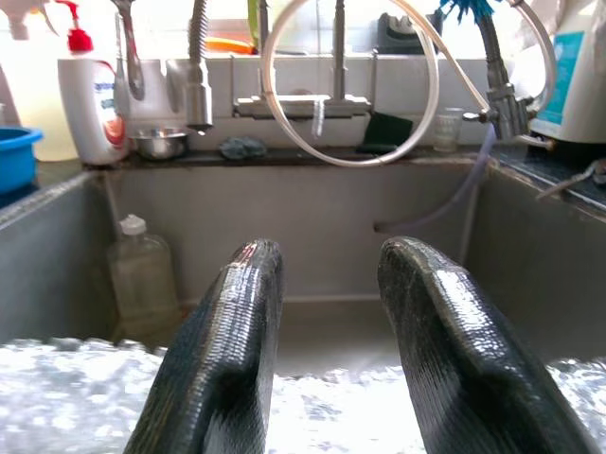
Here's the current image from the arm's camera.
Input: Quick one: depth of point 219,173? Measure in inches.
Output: 20.4
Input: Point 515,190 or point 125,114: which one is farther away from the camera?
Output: point 125,114
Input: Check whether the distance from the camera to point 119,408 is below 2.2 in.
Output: no
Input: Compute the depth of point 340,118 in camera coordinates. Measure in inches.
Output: 20.0
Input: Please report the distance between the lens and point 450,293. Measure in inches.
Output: 2.6
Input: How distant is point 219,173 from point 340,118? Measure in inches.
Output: 7.1
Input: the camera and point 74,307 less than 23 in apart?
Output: yes
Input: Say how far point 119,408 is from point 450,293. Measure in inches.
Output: 4.4
